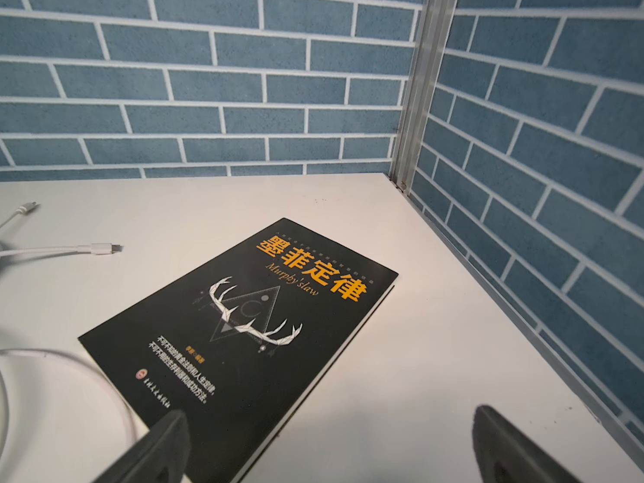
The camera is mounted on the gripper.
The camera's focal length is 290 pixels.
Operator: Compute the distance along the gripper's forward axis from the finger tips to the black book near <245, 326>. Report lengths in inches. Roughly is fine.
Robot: Something like 4 inches.
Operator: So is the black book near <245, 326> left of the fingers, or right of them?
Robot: From what I can see, left.
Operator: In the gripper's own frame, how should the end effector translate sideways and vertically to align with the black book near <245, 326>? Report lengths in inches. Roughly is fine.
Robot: Move 2 inches to the left and 2 inches down.
